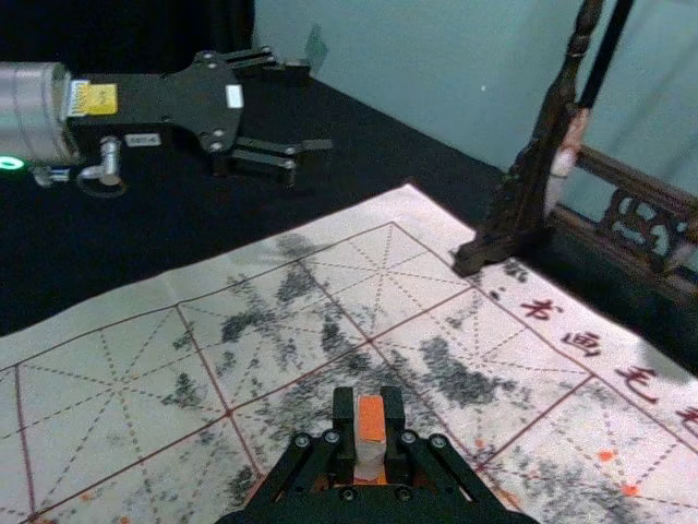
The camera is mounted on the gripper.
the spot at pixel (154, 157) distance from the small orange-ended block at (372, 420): 16.9 in
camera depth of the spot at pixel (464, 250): 12.8 in
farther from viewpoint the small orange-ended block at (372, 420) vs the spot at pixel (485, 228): the spot at pixel (485, 228)
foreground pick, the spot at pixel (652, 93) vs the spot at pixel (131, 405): the spot at pixel (131, 405)
